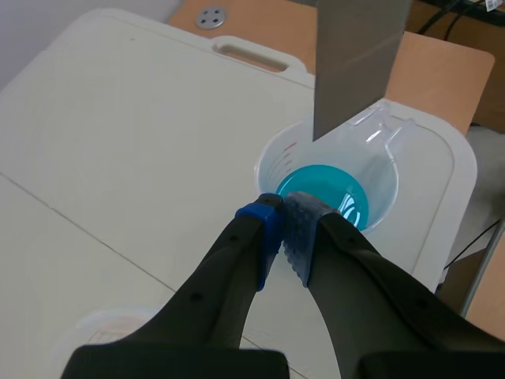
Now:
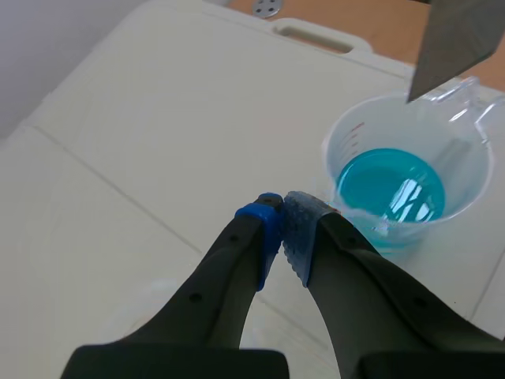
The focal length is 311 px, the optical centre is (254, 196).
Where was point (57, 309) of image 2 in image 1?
out of view
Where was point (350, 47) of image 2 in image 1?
[286, 66]
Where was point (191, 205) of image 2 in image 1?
[137, 225]
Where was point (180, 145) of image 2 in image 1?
[123, 165]
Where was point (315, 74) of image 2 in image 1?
[253, 92]
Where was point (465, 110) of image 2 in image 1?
[379, 131]
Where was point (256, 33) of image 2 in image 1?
[196, 51]
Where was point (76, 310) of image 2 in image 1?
[15, 345]
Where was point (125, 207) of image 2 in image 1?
[68, 231]
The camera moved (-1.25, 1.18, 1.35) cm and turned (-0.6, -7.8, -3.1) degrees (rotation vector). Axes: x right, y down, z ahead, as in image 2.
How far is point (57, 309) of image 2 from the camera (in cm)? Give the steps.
In image 1: out of view, so can't triangulate
Depth ≈ 29.7 cm
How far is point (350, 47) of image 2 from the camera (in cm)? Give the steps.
In image 1: (286, 66)
Lens distortion: small
Without the rotation = (286, 66) rotated by (0.6, 7.8, 3.1) degrees = (337, 62)
Shift in y = 62 − 47 = 15 px
Pixels from centre = 62 − 196 = -134 px
Depth = (focal length × move down − pixels from centre × move ahead) / shift = (311 × 1.18 − (-134) × 1.35) / 15 = (366.98 − (-180.9)) / 15 = 547.88 / 15 = 36.5 cm
